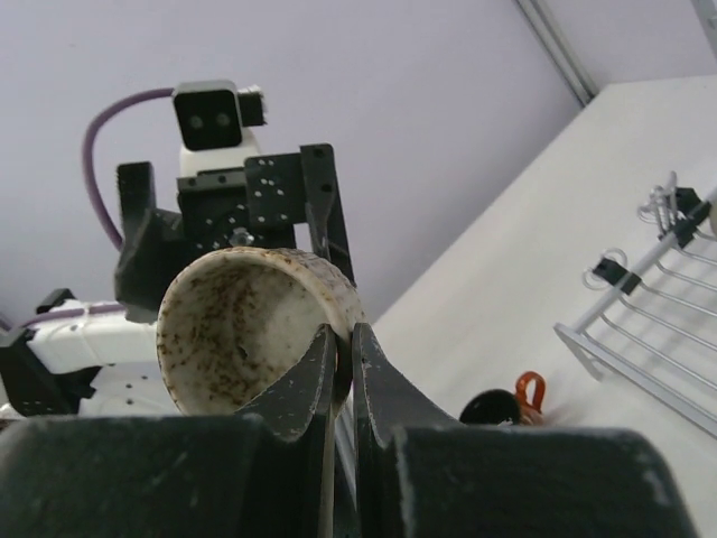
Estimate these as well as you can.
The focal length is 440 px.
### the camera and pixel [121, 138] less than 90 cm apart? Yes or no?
Yes.

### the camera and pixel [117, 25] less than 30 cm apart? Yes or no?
No.

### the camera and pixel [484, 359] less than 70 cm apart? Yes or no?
Yes.

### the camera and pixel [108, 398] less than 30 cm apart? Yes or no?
No.

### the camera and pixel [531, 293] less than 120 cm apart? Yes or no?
Yes.

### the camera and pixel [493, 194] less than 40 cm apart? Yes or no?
No.

